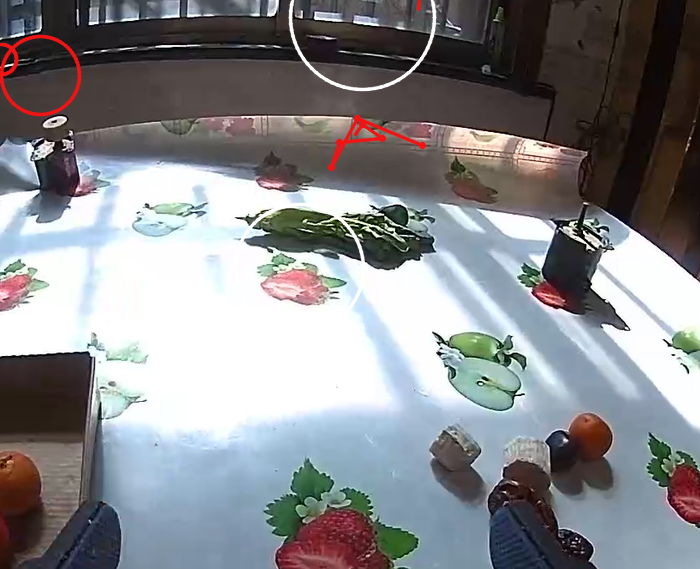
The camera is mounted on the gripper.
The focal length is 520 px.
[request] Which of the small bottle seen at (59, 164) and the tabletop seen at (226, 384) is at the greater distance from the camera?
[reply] the small bottle
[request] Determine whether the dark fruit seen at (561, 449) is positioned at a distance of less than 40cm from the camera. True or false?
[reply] true
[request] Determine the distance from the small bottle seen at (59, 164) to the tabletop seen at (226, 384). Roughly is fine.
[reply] 43cm
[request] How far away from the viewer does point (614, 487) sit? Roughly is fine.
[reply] 29cm
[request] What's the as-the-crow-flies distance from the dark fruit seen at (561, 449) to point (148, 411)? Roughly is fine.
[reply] 26cm
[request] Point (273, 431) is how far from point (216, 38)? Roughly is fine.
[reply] 123cm
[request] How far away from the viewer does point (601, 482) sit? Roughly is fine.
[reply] 29cm
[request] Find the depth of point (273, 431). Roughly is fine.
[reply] 30cm
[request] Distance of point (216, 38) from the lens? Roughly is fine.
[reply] 122cm
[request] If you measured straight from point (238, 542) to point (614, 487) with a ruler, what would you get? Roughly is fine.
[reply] 24cm
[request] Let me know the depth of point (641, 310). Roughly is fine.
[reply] 50cm
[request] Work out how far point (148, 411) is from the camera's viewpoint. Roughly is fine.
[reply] 29cm
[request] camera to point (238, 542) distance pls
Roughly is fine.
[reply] 23cm
